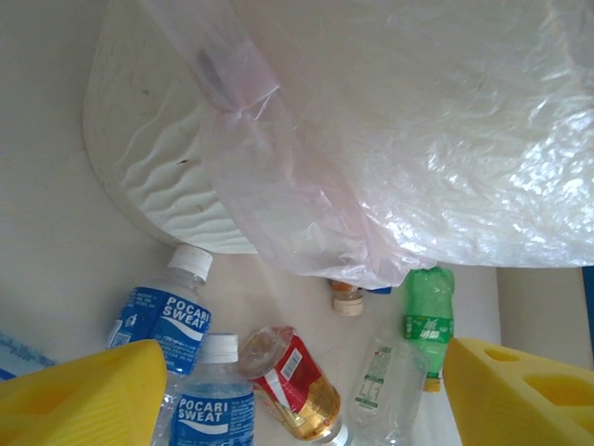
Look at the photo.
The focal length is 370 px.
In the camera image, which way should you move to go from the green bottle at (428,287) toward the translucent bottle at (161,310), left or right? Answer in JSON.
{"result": "left"}
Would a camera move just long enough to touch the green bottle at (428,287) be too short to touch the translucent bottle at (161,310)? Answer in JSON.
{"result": "no"}
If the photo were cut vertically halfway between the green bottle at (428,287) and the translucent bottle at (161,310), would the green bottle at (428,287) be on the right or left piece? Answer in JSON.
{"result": "right"}
